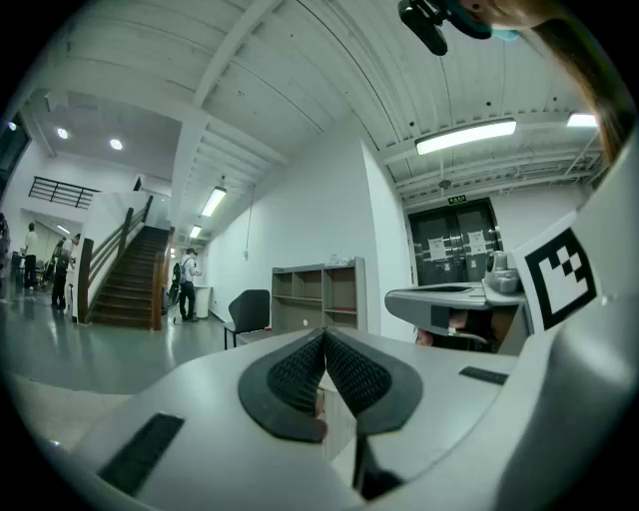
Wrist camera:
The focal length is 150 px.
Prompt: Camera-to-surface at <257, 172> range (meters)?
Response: 2.10 m

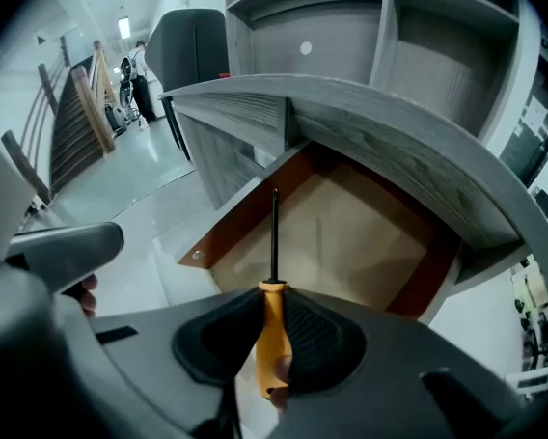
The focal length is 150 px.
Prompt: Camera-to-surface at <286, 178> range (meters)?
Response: 0.16 m

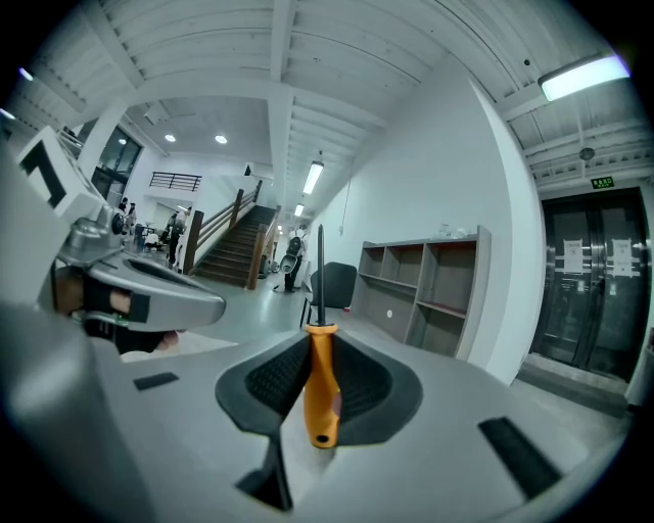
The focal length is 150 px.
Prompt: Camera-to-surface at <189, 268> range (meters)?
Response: 2.47 m

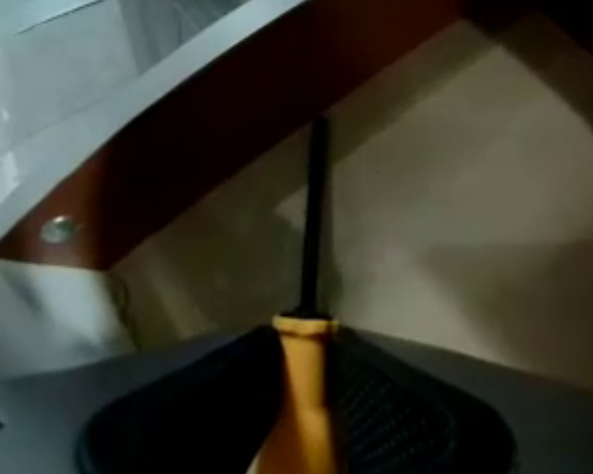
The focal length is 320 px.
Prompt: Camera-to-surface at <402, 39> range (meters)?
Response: 0.10 m

